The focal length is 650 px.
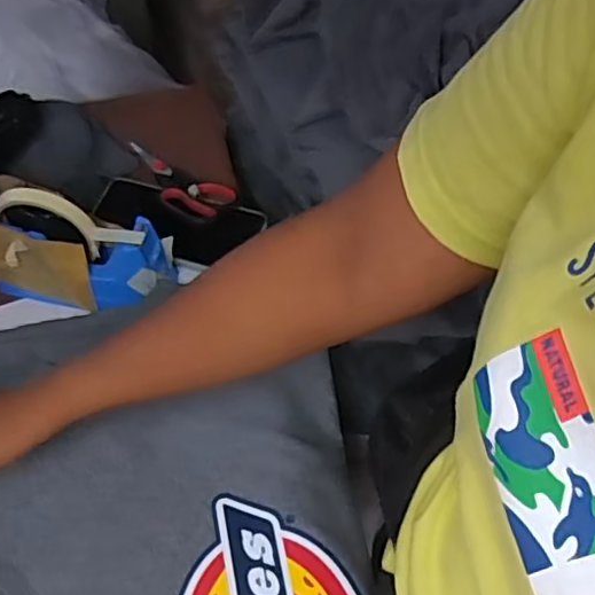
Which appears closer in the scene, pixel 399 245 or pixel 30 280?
pixel 399 245

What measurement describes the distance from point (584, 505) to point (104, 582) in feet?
1.104

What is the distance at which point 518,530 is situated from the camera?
0.221 metres

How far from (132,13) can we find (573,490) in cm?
168.4

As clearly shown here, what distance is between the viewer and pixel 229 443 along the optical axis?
1.604 feet

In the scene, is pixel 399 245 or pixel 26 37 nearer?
pixel 399 245

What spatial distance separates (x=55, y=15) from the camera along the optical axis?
3.132 feet

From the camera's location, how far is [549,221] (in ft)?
0.849

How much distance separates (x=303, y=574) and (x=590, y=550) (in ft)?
0.894

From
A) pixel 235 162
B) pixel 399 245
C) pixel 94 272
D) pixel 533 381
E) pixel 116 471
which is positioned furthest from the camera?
pixel 235 162

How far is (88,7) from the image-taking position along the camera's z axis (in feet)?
3.221

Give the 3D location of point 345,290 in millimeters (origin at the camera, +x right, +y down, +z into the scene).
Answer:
(27, -1, 383)

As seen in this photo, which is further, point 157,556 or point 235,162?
point 235,162

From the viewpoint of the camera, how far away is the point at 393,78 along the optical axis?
2.262 ft

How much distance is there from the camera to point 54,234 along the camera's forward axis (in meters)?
0.550

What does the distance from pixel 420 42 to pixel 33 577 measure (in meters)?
0.585

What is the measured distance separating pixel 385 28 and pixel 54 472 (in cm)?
52.0

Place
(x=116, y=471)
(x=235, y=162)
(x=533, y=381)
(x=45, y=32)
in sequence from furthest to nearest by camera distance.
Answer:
(x=45, y=32) > (x=235, y=162) > (x=116, y=471) > (x=533, y=381)

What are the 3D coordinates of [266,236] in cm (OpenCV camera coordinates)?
(-1.9, -3.3, 40.3)

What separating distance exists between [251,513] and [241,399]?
90mm

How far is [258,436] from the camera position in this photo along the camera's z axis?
0.493m

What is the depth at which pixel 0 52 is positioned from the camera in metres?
0.839

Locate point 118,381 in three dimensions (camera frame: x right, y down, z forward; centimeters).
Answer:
(-11.8, 5.6, 42.1)
